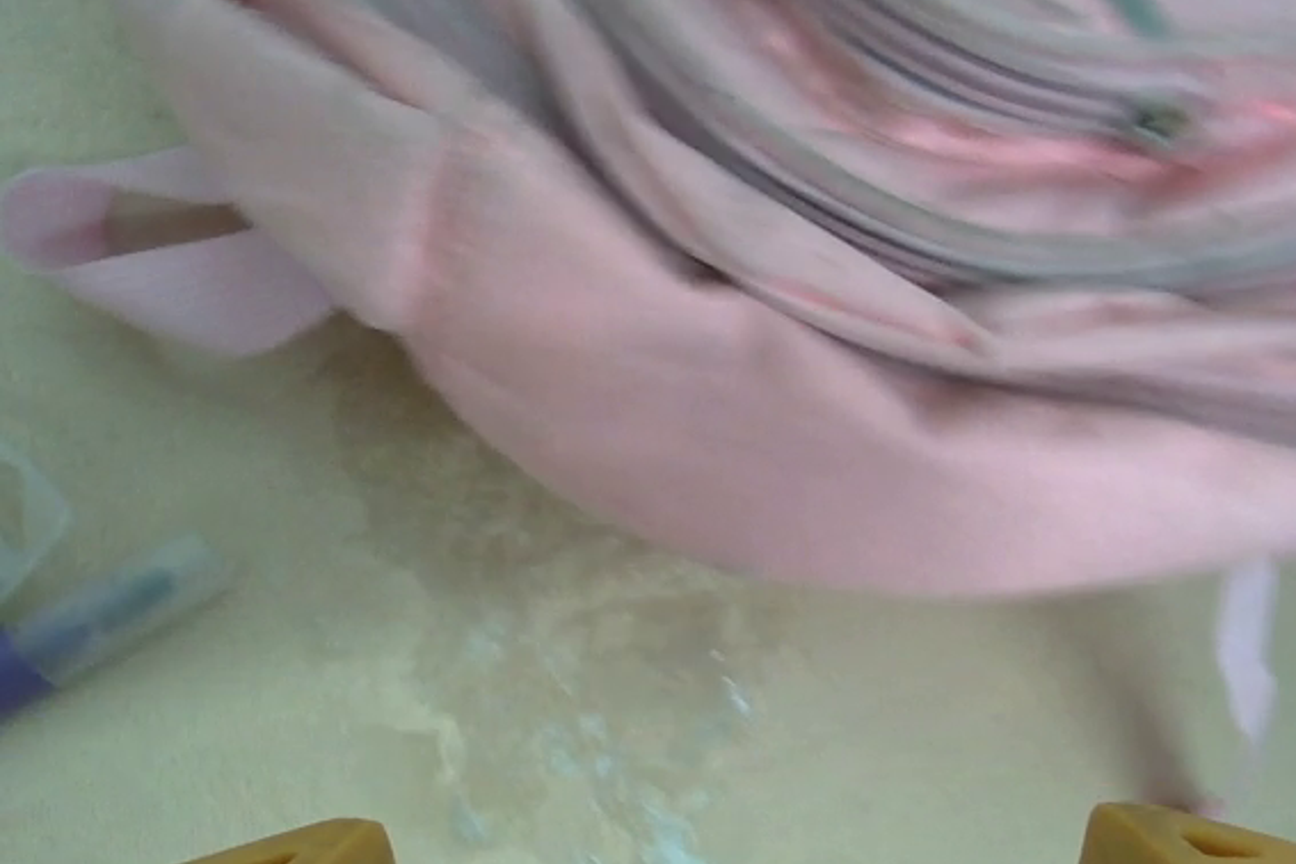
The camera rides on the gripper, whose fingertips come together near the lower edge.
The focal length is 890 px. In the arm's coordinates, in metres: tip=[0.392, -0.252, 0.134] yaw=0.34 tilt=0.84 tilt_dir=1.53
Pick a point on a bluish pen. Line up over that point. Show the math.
Bluish pen: pixel (104, 622)
Where the gripper would land: (524, 824)
Offset right in the image ≈ -0.088 m
Offset up in the image ≈ 0.037 m
Image right, in the arm's axes = (cos(yaw), sin(yaw)) = (cos(0.34), sin(0.34)) = (0.943, 0.333)
Image up, in the arm's axes = (-sin(yaw), cos(yaw)) = (-0.333, 0.943)
Move = offset right × image right + offset up × image up = -0.088 × (0.943, 0.333) + 0.037 × (-0.333, 0.943) = (-0.095, 0.006) m
New position = tip + move = (0.392, -0.252) + (-0.095, 0.006) = (0.297, -0.246) m
Distance to move = √((-0.095)² + 0.006²) = 0.095 m
Already lined up (within 0.02 m)? 0.095 ≥ 0.02, so no
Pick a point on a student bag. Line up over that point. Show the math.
Student bag: pixel (755, 417)
Where the gripper would land: (524, 824)
Offset right in the image ≈ 0.015 m
Offset up in the image ≈ 0.064 m
Image right, in the arm's axes = (cos(yaw), sin(yaw)) = (cos(0.34), sin(0.34)) = (0.943, 0.333)
Image up, in the arm's axes = (-sin(yaw), cos(yaw)) = (-0.333, 0.943)
Move = offset right × image right + offset up × image up = 0.015 × (0.943, 0.333) + 0.064 × (-0.333, 0.943) = (-0.007, 0.065) m
New position = tip + move = (0.392, -0.252) + (-0.007, 0.065) = (0.385, -0.187) m
Distance to move = √((-0.007)² + 0.065²) = 0.065 m
Already lined up (within 0.02 m)? 0.065 ≥ 0.02, so no
